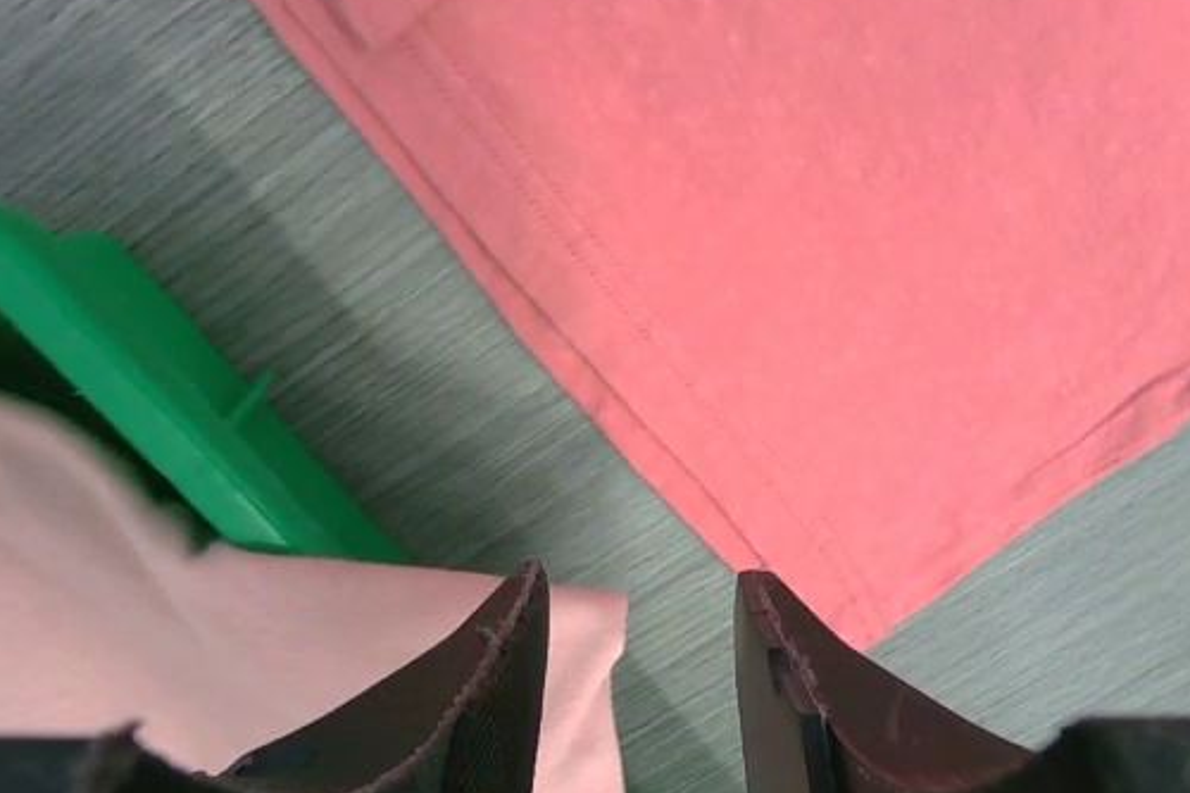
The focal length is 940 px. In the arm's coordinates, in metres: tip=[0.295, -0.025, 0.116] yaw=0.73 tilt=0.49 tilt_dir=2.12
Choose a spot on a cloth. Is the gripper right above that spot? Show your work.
Cloth: at (65, 603)
Where the gripper would land: (614, 380)
Error right in the picture: about -0.138 m
Error up in the picture: about -0.046 m
Picture right, in the arm's axes = (cos(yaw), sin(yaw)) = (cos(0.73), sin(0.73)) = (0.745, 0.667)
Picture up, in the arm's axes = (-sin(yaw), cos(yaw)) = (-0.667, 0.745)
Move = error right * picture right + error up * picture up = -0.138 * (0.745, 0.667) + (-0.046) * (-0.667, 0.745) = (-0.072, -0.126) m
New position = tip + move = (0.295, -0.025) + (-0.072, -0.126) = (0.223, -0.151) m
Length of the move = sqrt((-0.072)^2 + (-0.126)^2) = 0.145 m
Lined up (within 0.02 m)? 0.145 >= 0.02, so no
